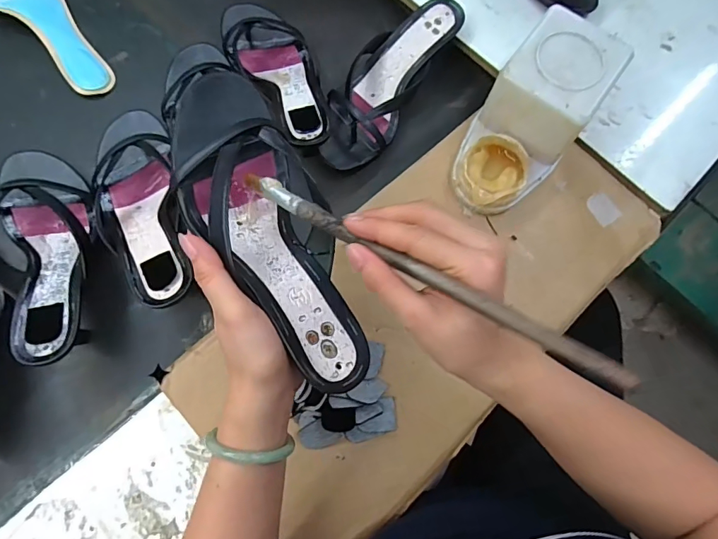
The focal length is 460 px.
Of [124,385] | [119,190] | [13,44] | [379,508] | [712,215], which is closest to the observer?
[379,508]

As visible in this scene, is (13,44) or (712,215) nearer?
(13,44)

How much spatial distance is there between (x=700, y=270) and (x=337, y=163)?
3.631 feet

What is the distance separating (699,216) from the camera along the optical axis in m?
1.173

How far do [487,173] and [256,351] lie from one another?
13.12 inches

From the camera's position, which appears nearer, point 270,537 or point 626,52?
point 270,537

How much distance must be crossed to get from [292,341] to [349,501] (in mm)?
200

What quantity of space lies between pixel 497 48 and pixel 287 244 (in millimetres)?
403

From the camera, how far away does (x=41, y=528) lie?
393 millimetres

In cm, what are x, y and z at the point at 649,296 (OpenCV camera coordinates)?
(81.5, 7.6, 126.7)

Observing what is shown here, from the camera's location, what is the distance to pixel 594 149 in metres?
0.527

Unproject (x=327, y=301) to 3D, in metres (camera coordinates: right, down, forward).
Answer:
(-0.023, 0.023, 0.329)

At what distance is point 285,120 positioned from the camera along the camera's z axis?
1.637 feet

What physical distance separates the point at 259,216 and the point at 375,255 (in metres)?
0.129

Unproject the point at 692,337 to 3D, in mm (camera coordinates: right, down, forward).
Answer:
(905, 185, 1227)

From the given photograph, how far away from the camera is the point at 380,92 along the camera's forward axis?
0.563 m

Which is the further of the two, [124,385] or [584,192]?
[584,192]

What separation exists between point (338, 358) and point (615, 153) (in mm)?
430

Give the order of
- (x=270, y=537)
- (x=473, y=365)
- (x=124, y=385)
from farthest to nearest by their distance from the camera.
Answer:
1. (x=124, y=385)
2. (x=270, y=537)
3. (x=473, y=365)

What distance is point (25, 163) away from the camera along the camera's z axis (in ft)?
1.672

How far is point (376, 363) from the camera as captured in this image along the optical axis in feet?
1.466

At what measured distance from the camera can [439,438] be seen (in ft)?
1.444

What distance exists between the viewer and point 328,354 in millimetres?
317
